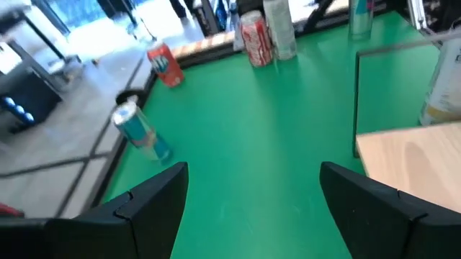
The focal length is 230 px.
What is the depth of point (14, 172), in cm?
231.7
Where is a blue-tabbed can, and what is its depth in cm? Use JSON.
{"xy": [128, 118], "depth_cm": 40.7}
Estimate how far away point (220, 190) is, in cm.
39.9
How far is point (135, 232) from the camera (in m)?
0.061
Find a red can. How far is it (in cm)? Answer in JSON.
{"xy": [166, 65], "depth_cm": 65.5}
